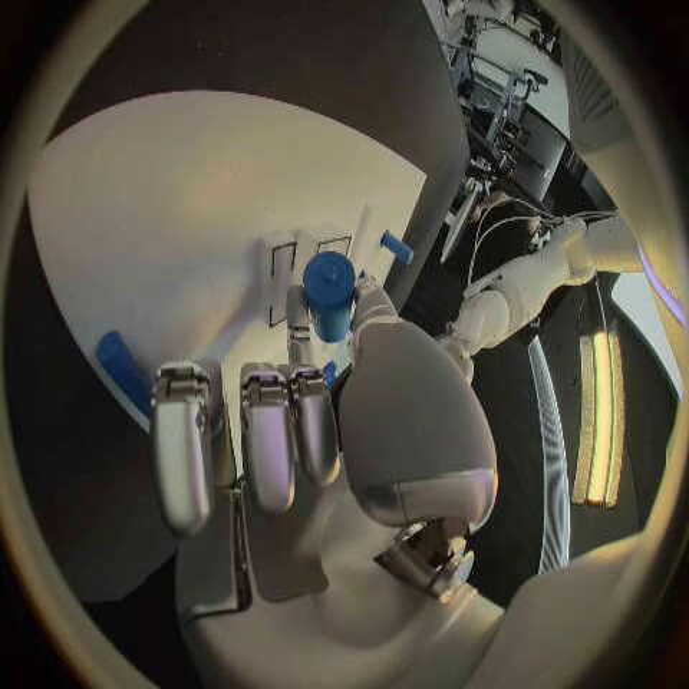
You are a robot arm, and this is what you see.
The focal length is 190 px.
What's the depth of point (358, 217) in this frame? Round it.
17 centimeters.
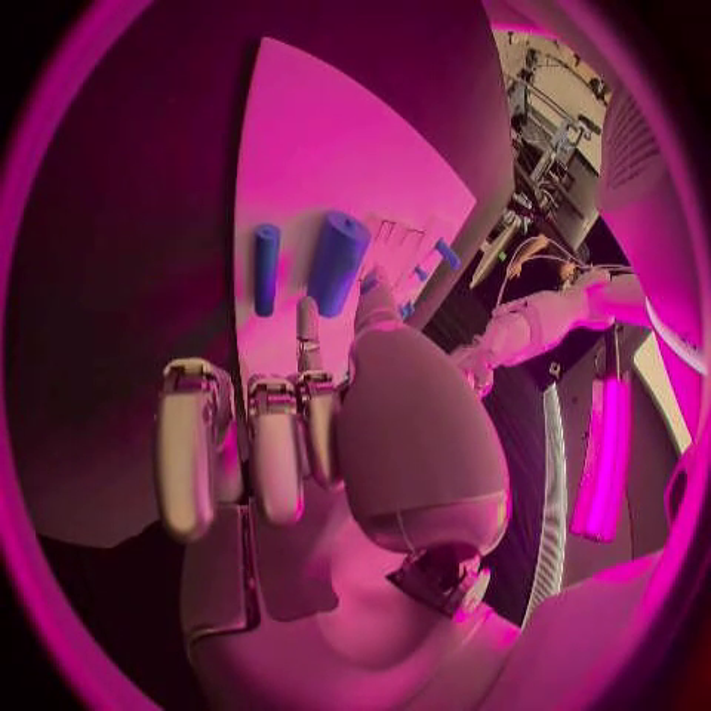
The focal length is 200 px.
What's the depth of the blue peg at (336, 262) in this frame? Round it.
13 centimeters.
